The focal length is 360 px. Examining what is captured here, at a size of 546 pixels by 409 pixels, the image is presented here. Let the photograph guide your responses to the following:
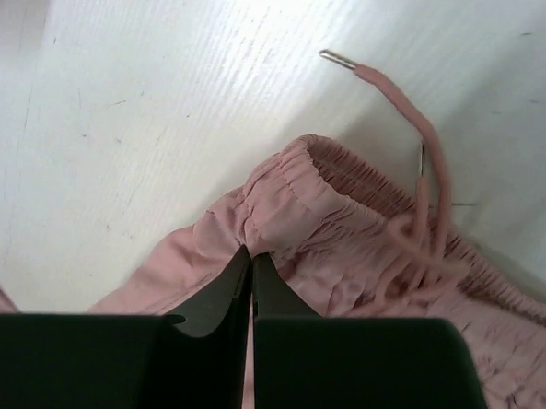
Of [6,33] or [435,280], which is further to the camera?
[6,33]

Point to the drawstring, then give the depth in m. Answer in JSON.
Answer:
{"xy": [416, 125], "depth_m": 0.172}

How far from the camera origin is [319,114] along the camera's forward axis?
0.185m

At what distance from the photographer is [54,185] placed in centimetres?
27.4

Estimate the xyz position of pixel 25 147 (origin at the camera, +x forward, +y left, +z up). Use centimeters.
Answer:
(26.7, 18.6, 4.3)

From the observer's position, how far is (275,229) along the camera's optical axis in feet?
0.498

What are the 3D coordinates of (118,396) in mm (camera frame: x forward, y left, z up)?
(29, 13, -16)

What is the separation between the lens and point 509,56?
0.150 m

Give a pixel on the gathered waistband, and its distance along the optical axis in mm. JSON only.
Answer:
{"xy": [342, 185], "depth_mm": 186}

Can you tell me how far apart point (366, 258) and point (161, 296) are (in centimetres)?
14.4

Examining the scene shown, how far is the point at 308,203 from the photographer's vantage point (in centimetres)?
14.8

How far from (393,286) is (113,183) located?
0.196m

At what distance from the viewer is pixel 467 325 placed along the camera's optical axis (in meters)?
0.196

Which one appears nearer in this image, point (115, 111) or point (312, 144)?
point (312, 144)

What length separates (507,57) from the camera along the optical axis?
5.91 inches

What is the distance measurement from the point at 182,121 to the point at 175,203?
5.8 cm

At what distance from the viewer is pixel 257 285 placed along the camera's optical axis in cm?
10.2

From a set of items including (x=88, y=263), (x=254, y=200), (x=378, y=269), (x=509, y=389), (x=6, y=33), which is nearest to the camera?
(x=254, y=200)

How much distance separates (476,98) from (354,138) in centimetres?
5.6
